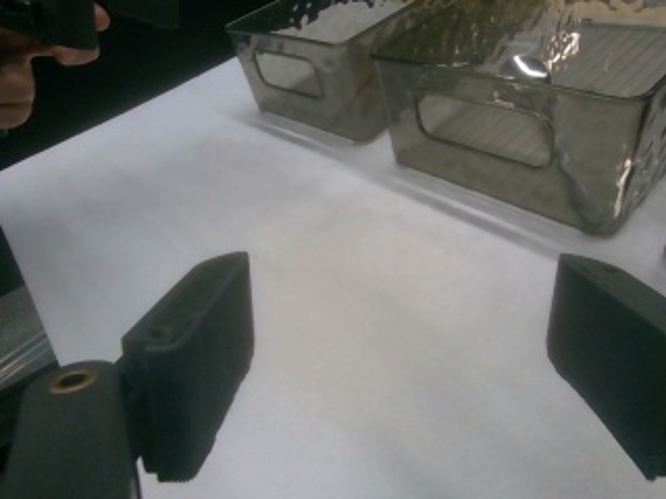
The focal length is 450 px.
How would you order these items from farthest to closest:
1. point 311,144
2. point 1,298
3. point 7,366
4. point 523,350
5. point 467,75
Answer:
point 1,298
point 7,366
point 311,144
point 467,75
point 523,350

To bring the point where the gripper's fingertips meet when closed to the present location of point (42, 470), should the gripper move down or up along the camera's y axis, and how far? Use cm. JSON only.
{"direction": "down", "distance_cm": 1.7}

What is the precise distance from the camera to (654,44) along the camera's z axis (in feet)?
1.112

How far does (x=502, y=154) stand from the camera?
26.1cm

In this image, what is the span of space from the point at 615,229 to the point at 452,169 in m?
0.095

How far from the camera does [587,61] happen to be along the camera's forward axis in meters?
0.345

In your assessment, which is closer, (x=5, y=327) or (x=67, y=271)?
(x=67, y=271)

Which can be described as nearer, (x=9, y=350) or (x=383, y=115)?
(x=383, y=115)

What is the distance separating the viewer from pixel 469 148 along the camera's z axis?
0.816ft

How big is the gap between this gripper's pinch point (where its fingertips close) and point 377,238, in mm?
154

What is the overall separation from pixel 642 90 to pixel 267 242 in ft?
0.911

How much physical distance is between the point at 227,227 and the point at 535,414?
0.217 metres

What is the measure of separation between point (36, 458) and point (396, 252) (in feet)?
0.698

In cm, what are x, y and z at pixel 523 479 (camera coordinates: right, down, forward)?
(6.7, 8.1, 15.5)

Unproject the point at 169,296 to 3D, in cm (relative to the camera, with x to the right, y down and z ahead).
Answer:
(-2.9, 0.8, 8.3)

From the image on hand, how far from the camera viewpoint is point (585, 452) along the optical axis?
15.6cm

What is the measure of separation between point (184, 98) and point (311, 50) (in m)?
0.233

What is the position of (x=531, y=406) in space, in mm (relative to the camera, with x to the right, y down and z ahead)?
(78, 62, 173)

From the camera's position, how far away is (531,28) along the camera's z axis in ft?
1.205

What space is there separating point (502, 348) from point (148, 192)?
0.297m

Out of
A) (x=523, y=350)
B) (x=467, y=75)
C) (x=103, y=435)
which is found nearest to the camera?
(x=103, y=435)

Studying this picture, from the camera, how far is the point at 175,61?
3.675 ft

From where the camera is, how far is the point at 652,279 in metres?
0.197

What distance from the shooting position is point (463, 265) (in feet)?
0.765

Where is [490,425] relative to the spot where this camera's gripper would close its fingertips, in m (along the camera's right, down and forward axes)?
(0.046, 0.062, 0.060)

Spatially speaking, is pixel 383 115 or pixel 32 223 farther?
pixel 32 223

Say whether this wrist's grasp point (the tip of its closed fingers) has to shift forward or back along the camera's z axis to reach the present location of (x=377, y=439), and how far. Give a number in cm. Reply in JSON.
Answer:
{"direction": "forward", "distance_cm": 6.8}
